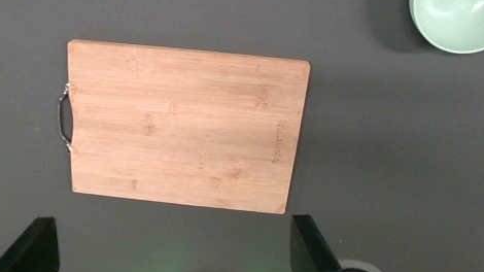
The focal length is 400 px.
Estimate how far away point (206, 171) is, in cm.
59.3
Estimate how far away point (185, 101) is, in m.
0.559
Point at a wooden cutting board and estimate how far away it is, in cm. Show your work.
Location: (178, 127)
Edges: (73, 115), (297, 138)
Size in pixels = sqrt((297 - 73)**2 + (138 - 115)**2) = 225 px
Physical size ~ 32.3 cm
Distance = focal length * physical size / size in pixels = 400 * 32.3 / 225 = 57.4 cm
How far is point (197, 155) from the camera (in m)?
0.584
